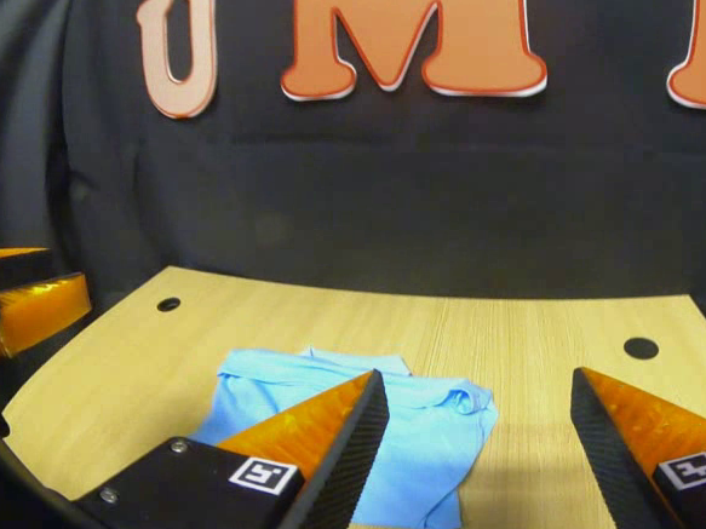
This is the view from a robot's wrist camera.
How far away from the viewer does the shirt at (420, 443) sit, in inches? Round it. Maybe 12 in.
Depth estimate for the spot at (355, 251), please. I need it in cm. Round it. Maybe 49 cm.
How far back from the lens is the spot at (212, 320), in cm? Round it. The depth is 52 cm.
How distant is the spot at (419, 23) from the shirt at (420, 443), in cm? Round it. Just about 41 cm.
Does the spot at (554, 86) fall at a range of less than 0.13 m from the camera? no
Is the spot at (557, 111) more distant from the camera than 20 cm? yes
